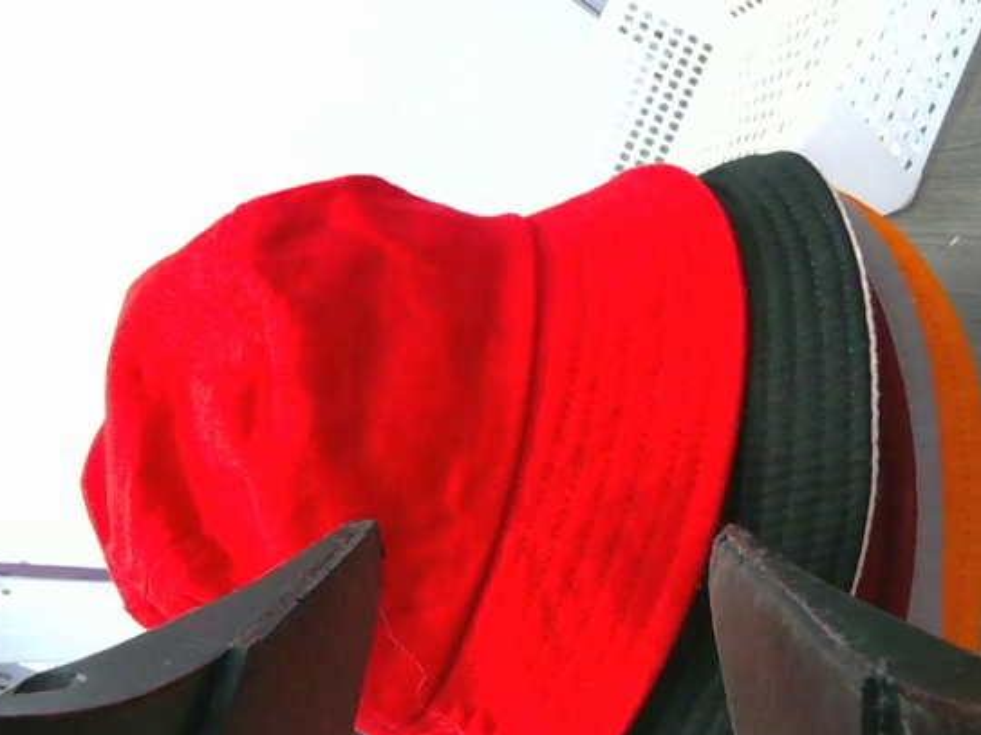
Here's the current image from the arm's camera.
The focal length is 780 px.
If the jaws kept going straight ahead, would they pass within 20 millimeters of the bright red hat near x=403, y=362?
no
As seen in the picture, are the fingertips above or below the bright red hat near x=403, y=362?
below
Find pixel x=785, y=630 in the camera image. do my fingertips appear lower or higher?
higher
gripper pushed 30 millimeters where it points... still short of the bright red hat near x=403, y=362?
yes
